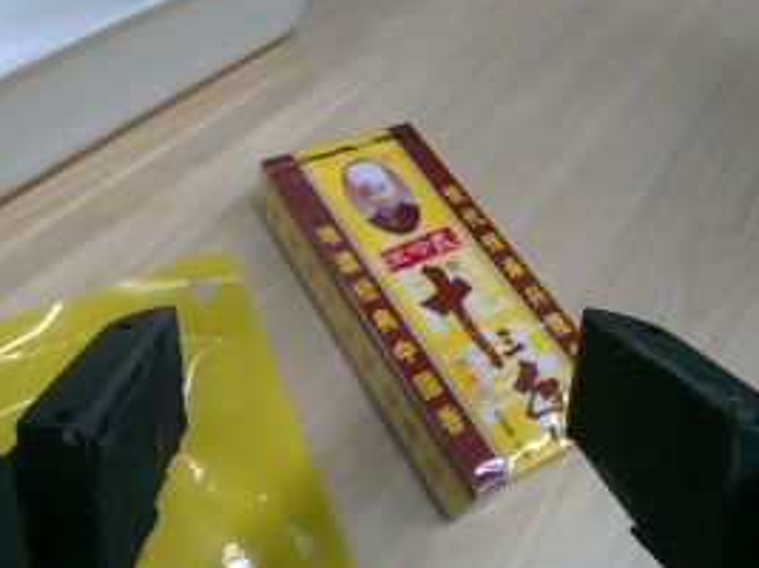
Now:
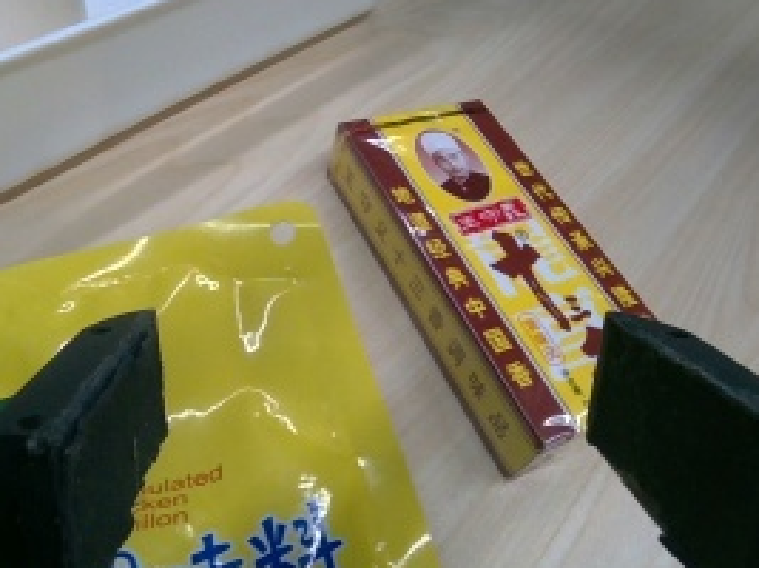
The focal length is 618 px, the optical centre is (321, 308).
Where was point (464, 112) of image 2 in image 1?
[392, 137]
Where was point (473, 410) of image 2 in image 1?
[410, 453]
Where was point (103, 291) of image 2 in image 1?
[17, 365]
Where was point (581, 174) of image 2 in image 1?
[520, 187]
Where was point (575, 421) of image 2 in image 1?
[508, 464]
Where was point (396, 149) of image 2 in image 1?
[322, 184]
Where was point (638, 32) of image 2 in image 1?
[576, 29]
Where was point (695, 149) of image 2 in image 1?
[635, 150]
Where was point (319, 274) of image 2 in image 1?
[241, 329]
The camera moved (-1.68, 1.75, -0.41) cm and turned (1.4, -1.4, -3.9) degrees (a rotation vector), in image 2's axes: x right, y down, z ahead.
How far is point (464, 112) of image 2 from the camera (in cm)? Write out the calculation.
In image 1: (392, 137)
Lens distortion: small
Without the rotation = (392, 137) rotated by (-1.4, 1.4, 3.9) degrees = (418, 158)
Parallax in x = 418 − 464 = -46 px
Pixels from centre = 418 − 321 = 97 px
Depth = (focal length × move right − pixels from centre × move ahead) / parallax = (618 × (-1.68) − 97 × (-0.41)) / (-46) = (-1038.24 − (-39.77)) / (-46) = -998.47 / (-46) = 21.7 cm
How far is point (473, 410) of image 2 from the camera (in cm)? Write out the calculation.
In image 1: (410, 453)
Lens distortion: small
Without the rotation = (410, 453) rotated by (-1.4, 1.4, 3.9) degrees = (415, 476)
Parallax in y = 476 − 410 = 66 px
Pixels from centre = 476 − 308 = 168 px
Depth = (focal length × move down − pixels from centre × move ahead) / parallax = (618 × 1.75 − 168 × (-0.41)) / 66 = (1081.5 − (-68.88)) / 66 = 1150.38 / 66 = 17.4 cm
